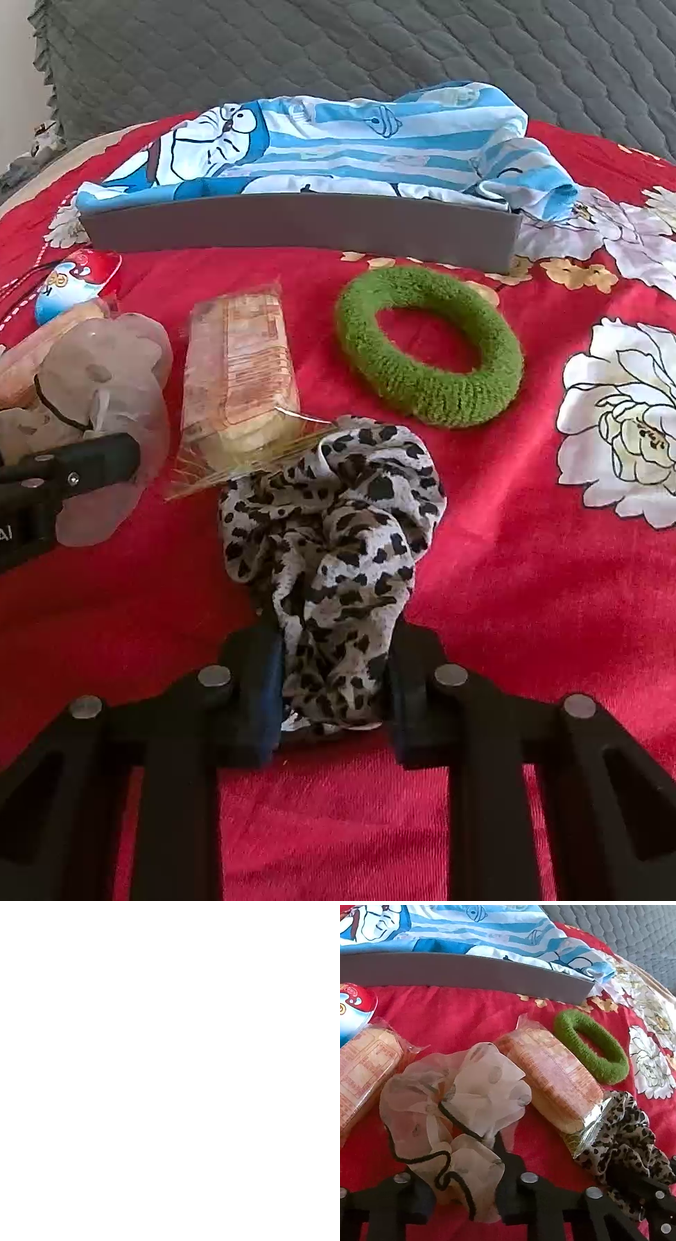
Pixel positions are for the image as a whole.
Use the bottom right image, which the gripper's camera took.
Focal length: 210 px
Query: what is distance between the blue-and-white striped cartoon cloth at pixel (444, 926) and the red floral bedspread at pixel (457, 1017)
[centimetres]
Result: ~19.3 centimetres
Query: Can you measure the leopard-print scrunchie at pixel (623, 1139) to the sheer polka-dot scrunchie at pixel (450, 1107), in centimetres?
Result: ~12.2 centimetres
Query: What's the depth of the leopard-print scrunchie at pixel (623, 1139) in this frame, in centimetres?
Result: ~13.3 centimetres
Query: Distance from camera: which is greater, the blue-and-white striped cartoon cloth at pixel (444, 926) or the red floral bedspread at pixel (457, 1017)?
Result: the blue-and-white striped cartoon cloth
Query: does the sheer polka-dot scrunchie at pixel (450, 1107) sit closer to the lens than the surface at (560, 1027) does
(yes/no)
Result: yes
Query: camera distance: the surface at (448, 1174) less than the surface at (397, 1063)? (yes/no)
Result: yes
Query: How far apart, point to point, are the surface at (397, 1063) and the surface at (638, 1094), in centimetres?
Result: ~22.5 centimetres
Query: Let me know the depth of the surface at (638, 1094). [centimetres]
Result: ~19.7 centimetres
